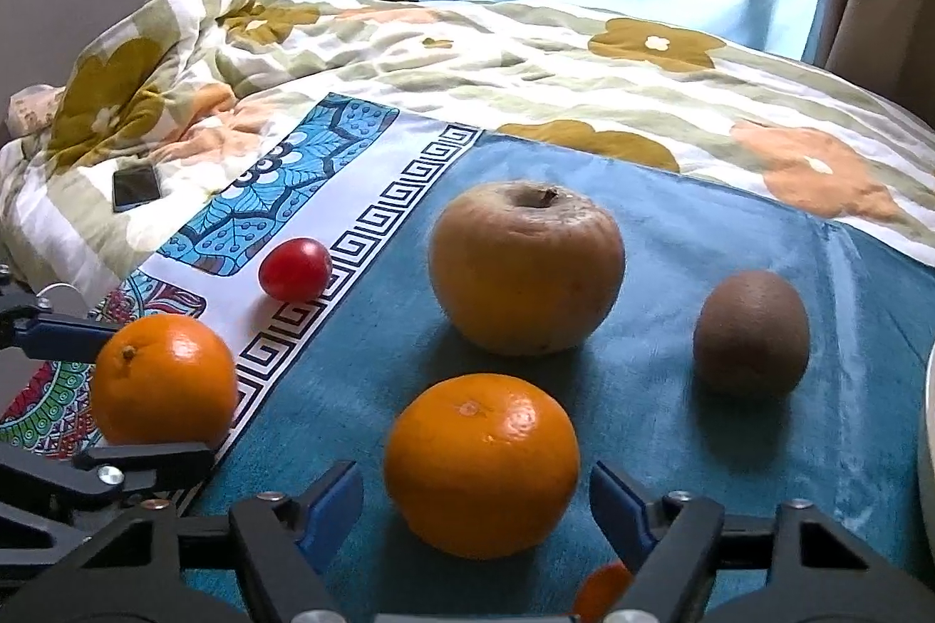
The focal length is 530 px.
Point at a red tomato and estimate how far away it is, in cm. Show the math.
Pixel: (295, 268)
Endpoints: (295, 238), (295, 303)
Size in the image = 303 − 238 = 65 px
Physical size ≈ 2.9 cm
Distance from the camera = focal length × physical size ÷ size in the image = 530 × 2.9 ÷ 65 = 23.6 cm
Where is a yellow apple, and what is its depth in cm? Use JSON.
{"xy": [527, 266], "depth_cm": 17.4}
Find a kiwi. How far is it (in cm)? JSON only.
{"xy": [751, 334], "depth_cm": 17.6}
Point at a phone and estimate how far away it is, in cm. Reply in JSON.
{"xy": [136, 186], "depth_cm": 66.4}
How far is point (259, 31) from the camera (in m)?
0.921
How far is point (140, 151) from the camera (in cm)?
72.8
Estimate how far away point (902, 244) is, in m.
0.536
